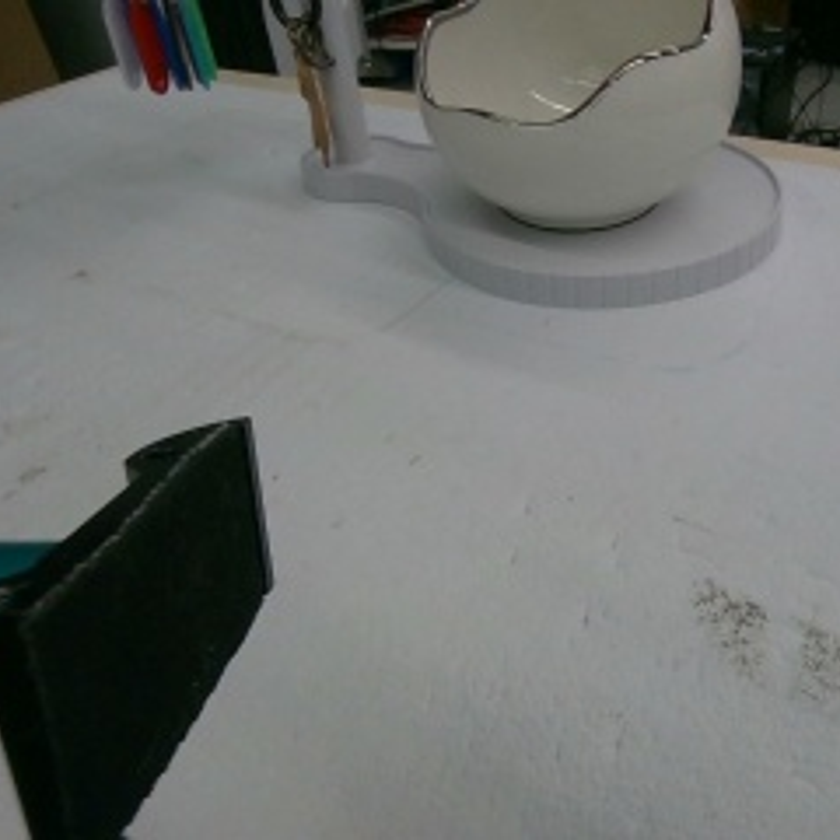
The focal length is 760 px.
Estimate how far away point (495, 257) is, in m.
0.315
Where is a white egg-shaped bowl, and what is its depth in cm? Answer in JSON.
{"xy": [547, 64], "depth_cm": 35.9}
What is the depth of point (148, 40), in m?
0.350
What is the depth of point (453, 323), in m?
0.302
